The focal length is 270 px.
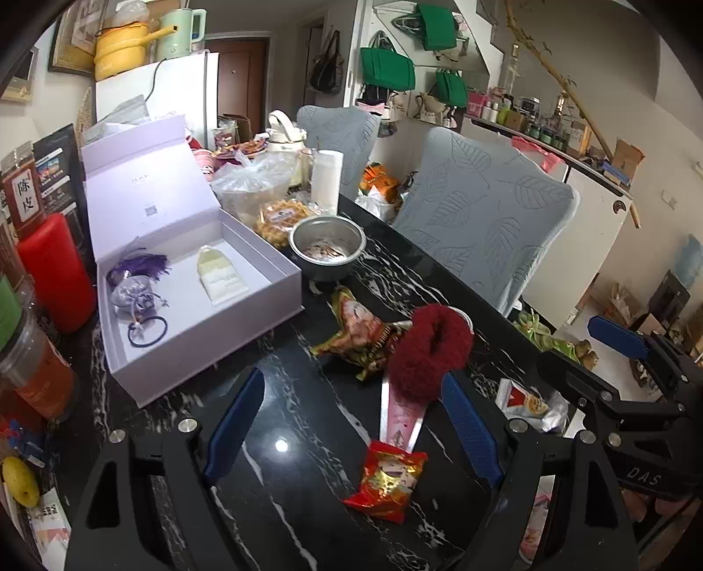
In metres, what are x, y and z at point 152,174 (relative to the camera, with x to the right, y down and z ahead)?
(-0.342, -0.213, 0.338)

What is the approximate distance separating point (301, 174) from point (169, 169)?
0.892 feet

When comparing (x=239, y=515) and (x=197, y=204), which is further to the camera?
(x=197, y=204)

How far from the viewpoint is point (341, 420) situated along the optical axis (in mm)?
221

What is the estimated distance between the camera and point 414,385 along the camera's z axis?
0.677 ft

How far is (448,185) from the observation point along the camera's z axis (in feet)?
2.034

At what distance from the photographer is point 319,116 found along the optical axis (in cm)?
81.5

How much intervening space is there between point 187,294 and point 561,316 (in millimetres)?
1823

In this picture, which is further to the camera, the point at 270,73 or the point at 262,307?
the point at 270,73

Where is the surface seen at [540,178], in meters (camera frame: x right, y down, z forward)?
(0.434, -0.272, 0.457)

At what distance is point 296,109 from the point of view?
102.22 inches

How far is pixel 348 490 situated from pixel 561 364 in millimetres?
176

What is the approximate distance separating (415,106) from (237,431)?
8.544 feet

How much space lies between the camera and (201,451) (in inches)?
2.42

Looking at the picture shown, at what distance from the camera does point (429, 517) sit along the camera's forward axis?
0.514ft

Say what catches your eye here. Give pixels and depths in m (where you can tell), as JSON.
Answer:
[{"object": "hair tie", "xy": [147, 330]}, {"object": "white cylinder", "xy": [326, 180], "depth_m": 0.442}, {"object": "pouch", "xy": [132, 297], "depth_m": 0.251}, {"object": "purple tassel", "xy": [141, 266], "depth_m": 0.304}, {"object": "crumpled snack bag", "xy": [356, 334], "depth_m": 0.239}, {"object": "red canister", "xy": [55, 270]}]

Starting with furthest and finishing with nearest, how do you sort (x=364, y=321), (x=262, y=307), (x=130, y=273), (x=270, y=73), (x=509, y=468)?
(x=270, y=73)
(x=130, y=273)
(x=262, y=307)
(x=364, y=321)
(x=509, y=468)

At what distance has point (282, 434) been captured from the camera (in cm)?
20.4
